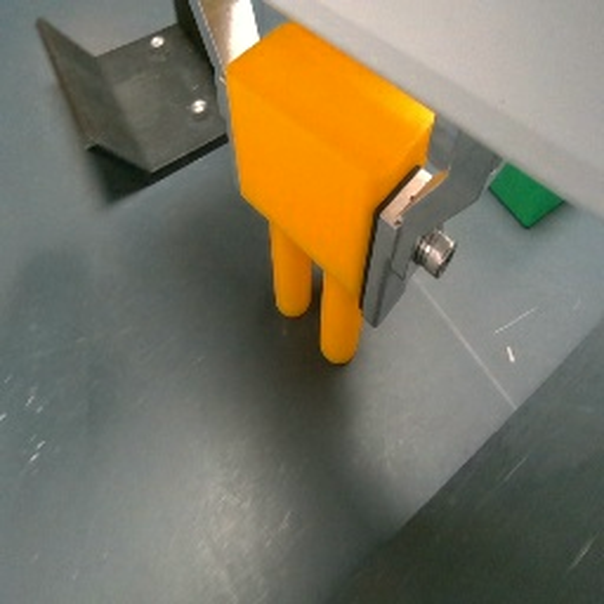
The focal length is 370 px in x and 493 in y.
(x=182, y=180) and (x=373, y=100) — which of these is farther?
(x=182, y=180)

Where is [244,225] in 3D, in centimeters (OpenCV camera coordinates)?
(-3.1, -3.5, 22.4)

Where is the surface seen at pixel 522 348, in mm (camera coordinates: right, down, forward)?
(119, 18, 191)

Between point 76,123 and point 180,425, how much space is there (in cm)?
14.3

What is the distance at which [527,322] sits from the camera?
197 mm

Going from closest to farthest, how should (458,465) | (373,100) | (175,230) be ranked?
(373,100) → (458,465) → (175,230)

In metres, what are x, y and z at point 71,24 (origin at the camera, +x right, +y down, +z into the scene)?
(-0.195, -0.182, 0.319)

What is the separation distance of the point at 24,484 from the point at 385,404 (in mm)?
166

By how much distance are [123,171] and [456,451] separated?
0.768 feet

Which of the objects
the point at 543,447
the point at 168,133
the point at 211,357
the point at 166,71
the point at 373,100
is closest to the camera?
the point at 373,100

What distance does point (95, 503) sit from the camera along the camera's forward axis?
0.520 ft

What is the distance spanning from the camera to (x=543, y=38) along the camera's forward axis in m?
0.054

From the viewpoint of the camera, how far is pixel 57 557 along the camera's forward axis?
0.491 feet

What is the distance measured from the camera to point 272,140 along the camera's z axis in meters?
0.130

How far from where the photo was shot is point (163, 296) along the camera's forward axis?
20.3 cm

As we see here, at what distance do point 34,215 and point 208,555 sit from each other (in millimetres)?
189

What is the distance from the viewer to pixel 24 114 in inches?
10.55

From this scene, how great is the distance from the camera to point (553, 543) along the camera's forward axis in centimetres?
11.6

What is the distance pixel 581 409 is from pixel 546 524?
52 millimetres

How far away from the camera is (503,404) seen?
0.583 feet

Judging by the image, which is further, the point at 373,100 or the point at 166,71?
the point at 166,71

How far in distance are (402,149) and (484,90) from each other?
1.98 inches
